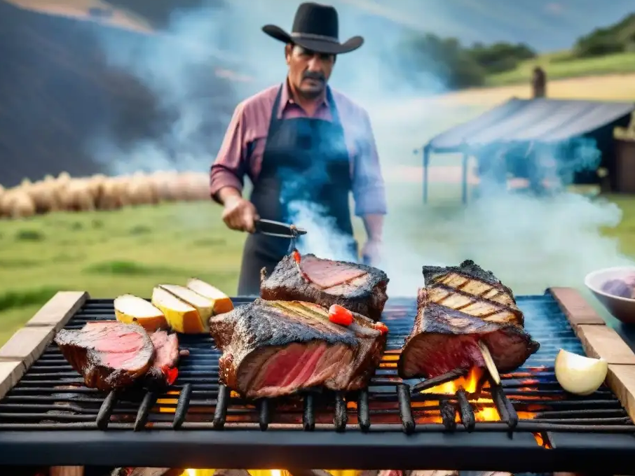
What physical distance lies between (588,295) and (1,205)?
879cm

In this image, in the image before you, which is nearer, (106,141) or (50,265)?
(50,265)

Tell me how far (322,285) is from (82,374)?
122 centimetres

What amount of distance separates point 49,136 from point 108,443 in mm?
9089

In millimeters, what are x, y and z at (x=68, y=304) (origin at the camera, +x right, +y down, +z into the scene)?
(-1488, 395, 3881)

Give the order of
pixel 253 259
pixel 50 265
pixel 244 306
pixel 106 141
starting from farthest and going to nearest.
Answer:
pixel 106 141, pixel 50 265, pixel 253 259, pixel 244 306

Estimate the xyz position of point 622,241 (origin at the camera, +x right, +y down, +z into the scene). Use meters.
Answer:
(4.34, 0.04, 9.10)

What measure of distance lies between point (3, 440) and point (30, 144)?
350 inches

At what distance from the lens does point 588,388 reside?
2766mm

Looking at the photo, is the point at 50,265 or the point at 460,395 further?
the point at 50,265

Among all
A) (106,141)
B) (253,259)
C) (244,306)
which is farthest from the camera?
(106,141)

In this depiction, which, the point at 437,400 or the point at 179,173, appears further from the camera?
the point at 179,173

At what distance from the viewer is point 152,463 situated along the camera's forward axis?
2541mm

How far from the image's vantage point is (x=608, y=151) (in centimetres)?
1025

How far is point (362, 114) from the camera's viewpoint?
5393 mm

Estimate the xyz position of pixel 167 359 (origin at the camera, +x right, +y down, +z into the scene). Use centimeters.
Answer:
(-71, 57, 306)

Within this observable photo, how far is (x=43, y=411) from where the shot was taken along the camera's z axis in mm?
2786

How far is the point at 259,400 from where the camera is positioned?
2759 millimetres

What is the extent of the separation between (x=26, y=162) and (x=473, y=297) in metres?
9.32

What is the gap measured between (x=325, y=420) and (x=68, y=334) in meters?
1.31

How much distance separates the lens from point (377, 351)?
2862 millimetres

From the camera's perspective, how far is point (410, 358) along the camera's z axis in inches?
114

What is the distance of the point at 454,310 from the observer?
9.95ft
